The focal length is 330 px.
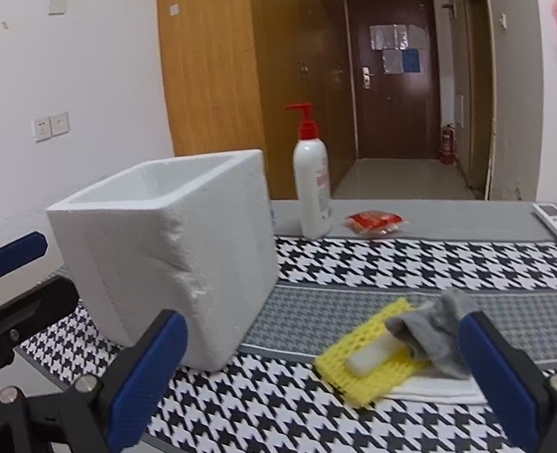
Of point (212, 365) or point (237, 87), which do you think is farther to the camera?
point (237, 87)

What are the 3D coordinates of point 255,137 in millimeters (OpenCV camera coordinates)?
(-119, -433, 1571)

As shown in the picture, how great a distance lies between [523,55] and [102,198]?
1639 millimetres

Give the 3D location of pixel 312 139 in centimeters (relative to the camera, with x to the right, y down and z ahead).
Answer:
(4.7, -12.3, 45.0)

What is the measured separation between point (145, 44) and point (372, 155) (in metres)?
3.047

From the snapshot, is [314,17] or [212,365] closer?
[212,365]

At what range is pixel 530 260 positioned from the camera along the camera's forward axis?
333 mm

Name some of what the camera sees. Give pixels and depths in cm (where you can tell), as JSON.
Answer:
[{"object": "foam box", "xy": [172, 251], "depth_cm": 22.5}, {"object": "yellow foam net", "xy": [366, 388]}]

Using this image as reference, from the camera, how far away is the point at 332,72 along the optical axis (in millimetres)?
2711

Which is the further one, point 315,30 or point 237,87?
point 315,30

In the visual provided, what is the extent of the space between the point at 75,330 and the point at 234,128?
1.386 metres

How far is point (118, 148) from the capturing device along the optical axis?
1397 mm

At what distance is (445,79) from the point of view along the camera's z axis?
311.6 centimetres

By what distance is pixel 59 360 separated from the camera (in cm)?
29.8

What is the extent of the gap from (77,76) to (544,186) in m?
2.050

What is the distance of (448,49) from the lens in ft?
9.651

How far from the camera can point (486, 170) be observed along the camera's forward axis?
233.7cm

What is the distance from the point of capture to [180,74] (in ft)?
5.134
